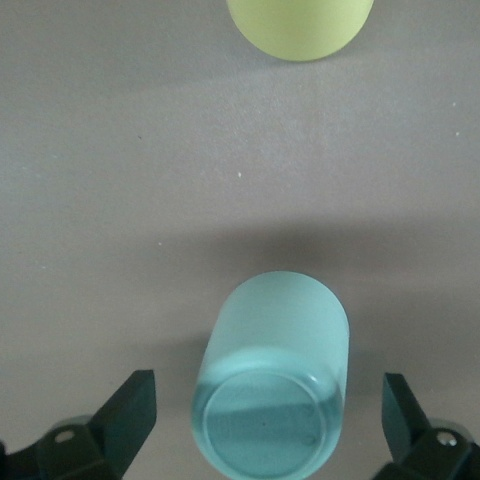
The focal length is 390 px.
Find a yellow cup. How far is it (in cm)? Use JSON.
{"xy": [297, 30], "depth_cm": 16.5}
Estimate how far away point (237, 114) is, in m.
0.20
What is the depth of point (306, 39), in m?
0.17
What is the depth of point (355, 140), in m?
0.20
